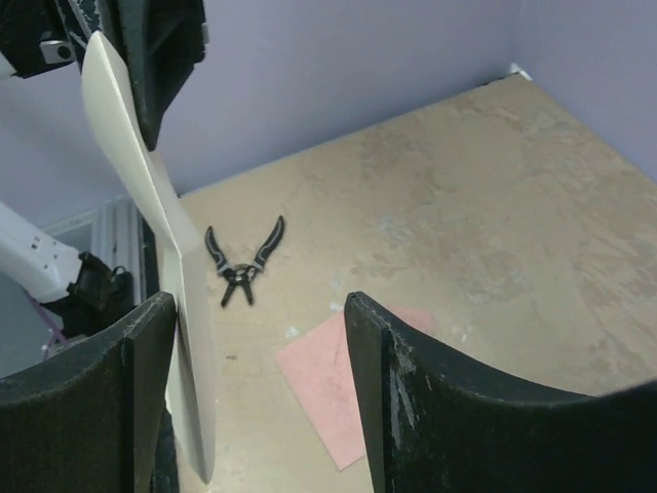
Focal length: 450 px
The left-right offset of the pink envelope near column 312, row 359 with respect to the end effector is 2.5 in right.
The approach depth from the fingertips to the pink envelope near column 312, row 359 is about 8.2 in.
